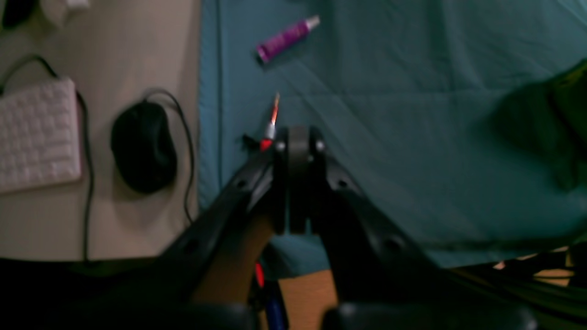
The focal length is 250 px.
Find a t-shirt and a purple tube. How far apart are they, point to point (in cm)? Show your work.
T-shirt: at (551, 119), depth ≈ 28.0 cm
Purple tube: at (286, 39), depth ≈ 30.5 cm
Gap across the image ≈ 32.0 cm
Depth gap = 30.5 - 28.0 = 2.5 cm
Distance = sqrt(gap across the image^2 + depth gap^2) = sqrt(32.0^2 + 2.5^2) = 32.1 cm
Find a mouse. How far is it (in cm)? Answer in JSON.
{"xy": [143, 146], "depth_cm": 26.6}
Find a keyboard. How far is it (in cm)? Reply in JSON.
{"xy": [37, 133], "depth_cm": 29.3}
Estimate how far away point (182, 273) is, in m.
0.054
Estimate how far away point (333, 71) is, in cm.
30.6
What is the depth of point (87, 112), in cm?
31.1
